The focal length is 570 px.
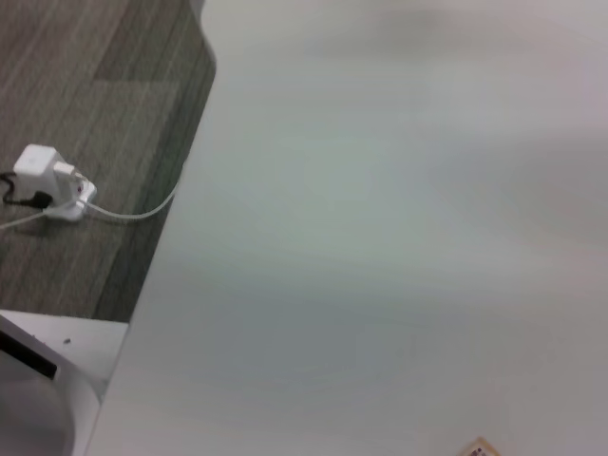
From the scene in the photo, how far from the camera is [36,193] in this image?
1.217m

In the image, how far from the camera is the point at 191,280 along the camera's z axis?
0.274m

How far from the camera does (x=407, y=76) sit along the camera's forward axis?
32.7cm

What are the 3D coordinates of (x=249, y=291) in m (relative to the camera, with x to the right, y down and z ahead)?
(-0.028, 0.029, 0.267)

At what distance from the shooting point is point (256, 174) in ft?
0.997

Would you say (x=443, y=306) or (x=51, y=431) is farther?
(x=51, y=431)

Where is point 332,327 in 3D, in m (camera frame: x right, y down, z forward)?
(0.009, 0.043, 0.252)

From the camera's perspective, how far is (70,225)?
126.6 cm

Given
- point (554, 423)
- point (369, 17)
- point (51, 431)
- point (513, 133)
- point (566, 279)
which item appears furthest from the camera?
point (51, 431)

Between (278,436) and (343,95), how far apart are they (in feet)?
0.615

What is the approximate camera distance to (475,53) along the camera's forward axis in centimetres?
32.9

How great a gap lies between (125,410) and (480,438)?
5.67 inches

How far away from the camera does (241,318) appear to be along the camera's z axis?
0.852ft

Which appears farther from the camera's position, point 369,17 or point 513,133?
point 369,17

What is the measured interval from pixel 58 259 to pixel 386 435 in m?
1.142

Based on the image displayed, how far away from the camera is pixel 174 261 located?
0.281 m

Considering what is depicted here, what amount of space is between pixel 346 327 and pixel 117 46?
1.543 m

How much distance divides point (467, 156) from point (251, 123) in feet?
0.392

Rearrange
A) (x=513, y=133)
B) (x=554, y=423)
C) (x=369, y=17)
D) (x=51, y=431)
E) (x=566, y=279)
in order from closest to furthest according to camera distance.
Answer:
(x=554, y=423) → (x=566, y=279) → (x=513, y=133) → (x=369, y=17) → (x=51, y=431)

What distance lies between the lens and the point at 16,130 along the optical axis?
1460 mm

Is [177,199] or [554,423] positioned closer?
[554,423]

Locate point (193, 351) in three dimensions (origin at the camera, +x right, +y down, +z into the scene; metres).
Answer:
(-0.052, 0.054, 0.255)

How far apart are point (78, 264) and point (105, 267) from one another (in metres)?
0.063
